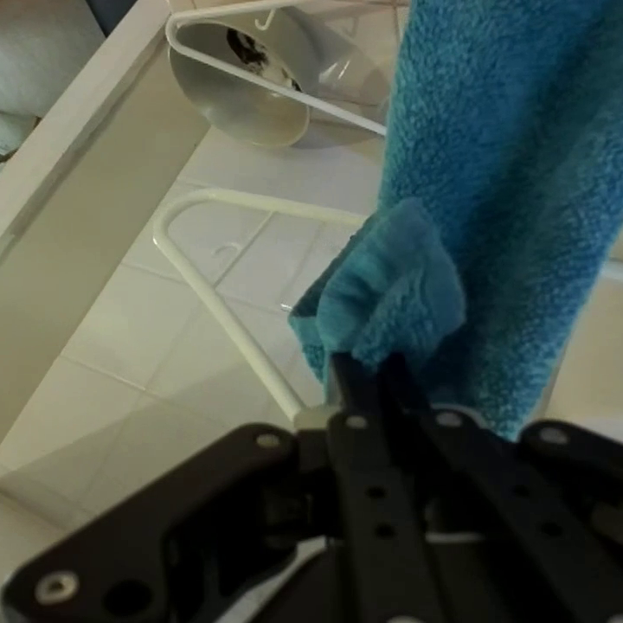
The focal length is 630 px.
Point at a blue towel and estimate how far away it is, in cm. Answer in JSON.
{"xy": [539, 80], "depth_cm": 16.6}
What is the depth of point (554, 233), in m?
0.163
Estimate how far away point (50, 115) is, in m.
0.810
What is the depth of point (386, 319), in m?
0.161
